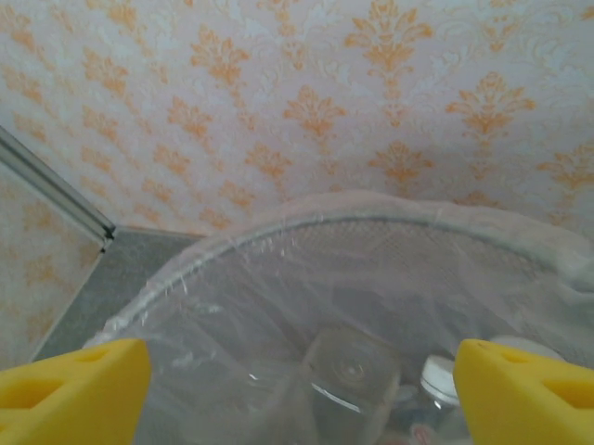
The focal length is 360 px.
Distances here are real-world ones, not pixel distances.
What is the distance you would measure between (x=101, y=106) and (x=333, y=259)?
0.36m

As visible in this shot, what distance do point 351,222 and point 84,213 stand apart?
631 mm

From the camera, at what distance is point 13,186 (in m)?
0.56

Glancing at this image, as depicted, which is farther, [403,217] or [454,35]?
[454,35]

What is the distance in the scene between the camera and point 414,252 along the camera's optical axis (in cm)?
17.2

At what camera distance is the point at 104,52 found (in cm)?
34.4

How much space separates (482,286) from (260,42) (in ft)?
0.78

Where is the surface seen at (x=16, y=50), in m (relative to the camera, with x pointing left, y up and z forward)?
(0.300, 0.178, 0.379)

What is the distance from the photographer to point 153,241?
24.27 inches

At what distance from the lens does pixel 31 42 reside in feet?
1.19

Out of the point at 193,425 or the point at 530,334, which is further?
the point at 193,425

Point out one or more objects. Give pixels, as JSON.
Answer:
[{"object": "clear bottle", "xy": [348, 372]}]

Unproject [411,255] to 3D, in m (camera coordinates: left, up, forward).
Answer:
(-0.053, -0.017, 0.174)

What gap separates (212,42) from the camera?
0.976 feet

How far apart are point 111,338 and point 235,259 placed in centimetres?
6.8

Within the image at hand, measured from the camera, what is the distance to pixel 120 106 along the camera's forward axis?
40.2 cm

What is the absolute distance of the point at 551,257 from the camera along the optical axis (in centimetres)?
13.0

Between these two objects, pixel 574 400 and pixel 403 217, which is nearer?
pixel 574 400
